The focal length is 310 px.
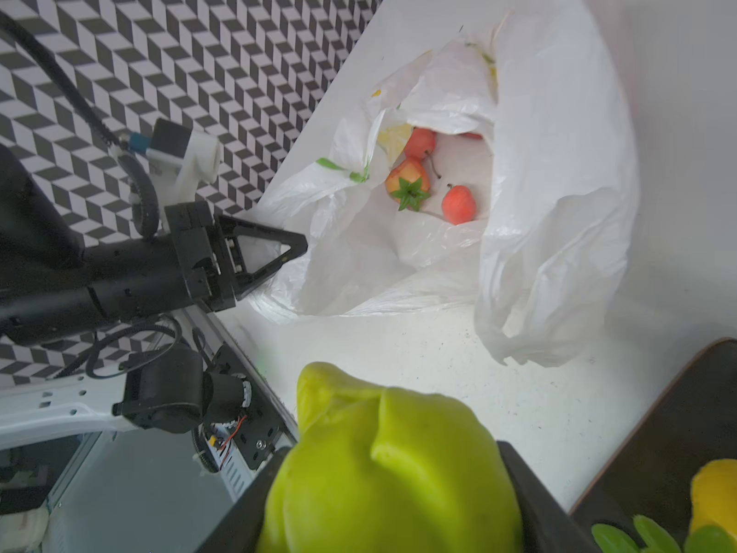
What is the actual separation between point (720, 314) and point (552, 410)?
14.0cm

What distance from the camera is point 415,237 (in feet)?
1.303

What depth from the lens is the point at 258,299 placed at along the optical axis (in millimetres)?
277

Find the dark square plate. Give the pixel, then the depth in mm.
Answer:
(699,420), 225 mm

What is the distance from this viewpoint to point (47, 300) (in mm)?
191

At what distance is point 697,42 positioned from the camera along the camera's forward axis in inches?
12.83

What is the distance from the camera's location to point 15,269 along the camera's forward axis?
182mm

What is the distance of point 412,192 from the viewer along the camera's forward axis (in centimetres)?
40.7

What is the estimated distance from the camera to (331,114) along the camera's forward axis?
590mm

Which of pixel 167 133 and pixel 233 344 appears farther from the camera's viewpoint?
pixel 233 344

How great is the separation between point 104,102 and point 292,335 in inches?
17.31

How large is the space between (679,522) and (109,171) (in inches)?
29.67

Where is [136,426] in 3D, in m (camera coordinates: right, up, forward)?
(-0.244, -0.147, 0.316)

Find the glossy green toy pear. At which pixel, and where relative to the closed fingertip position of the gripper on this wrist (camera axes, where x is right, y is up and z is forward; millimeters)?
(388,478), offset (2, 12, -28)

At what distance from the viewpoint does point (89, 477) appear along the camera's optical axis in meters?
0.498

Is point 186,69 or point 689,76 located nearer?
point 689,76

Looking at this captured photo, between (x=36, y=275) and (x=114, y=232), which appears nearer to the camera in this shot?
(x=36, y=275)

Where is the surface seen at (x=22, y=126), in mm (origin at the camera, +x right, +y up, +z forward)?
(-470, 190, 408)

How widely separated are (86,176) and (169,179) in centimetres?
41.2
